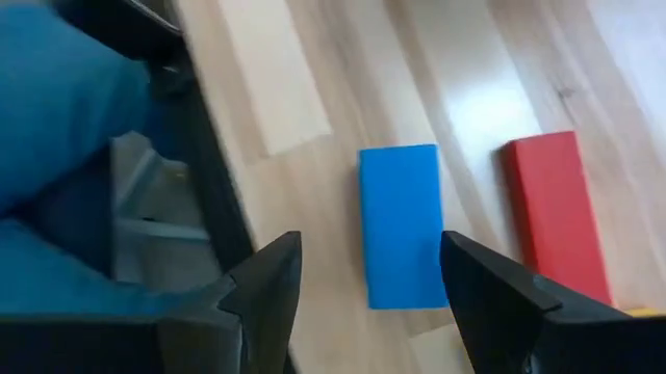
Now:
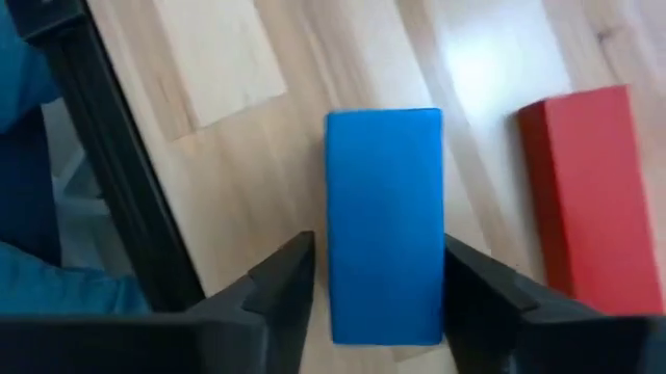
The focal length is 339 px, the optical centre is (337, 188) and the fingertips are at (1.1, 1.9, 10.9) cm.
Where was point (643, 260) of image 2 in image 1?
[592, 253]
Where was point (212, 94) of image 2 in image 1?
[278, 132]
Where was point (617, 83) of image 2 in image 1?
[569, 129]
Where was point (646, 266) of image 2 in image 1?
[594, 258]
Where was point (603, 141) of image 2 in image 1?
[558, 169]
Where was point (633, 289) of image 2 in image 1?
[585, 274]
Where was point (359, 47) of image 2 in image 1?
[384, 103]
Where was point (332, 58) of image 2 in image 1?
[365, 112]
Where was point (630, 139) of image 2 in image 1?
[578, 168]
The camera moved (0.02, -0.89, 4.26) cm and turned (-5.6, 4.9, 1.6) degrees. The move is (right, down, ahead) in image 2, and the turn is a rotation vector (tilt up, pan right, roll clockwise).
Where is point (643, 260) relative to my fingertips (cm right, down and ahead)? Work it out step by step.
Same point in image 1: (592, 253)
Lens distortion: small
With the camera's turn undone = (592, 253) rotated by (5.6, -4.9, -1.6) degrees = (548, 210)
Shift in x = 548 - 643 = -95 px
Pixels from centre = 548 - 337 = 211 px
Depth = (focal length · move right - pixels from centre · move ahead) / shift = (339 · 0.02 - 211 · 4.26) / (-95) = (6.78 - 898.86) / (-95) = -892.08 / (-95) = 9.4 cm
Right of the camera = (x - centre x) · depth / focal length = (643 - 337) · 9.4 / 339 = 8.5 cm
Down from the camera = (y - centre y) · depth / focal length = (260 - 188) · 9.4 / 339 = 2.0 cm
From the fingertips = (right, down, depth) - fingertips = (8.5, 2.0, 9.4) - (1.1, 1.9, 10.9) = (7.4, 0.1, -1.5) cm
Would closing now pinch that exact spot? no
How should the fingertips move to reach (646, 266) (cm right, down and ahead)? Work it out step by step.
Same point in image 1: (594, 258)
Lens distortion: small
With the camera's turn undone = (594, 258) rotated by (5.6, -4.9, -1.6) degrees = (549, 215)
Shift in x = 549 - 646 = -97 px
Pixels from centre = 549 - 337 = 212 px
Depth = (focal length · move right - pixels from centre · move ahead) / shift = (339 · 0.02 - 212 · 4.26) / (-97) = (6.78 - 903.12) / (-97) = -896.34 / (-97) = 9.2 cm
Right of the camera ≈ 8.6 cm
Down from the camera ≈ 2.2 cm
From the fingertips = (right, down, depth) - fingertips = (8.6, 2.2, 9.2) - (1.1, 1.9, 10.9) = (7.5, 0.3, -1.7) cm
Would closing now pinch that exact spot? no
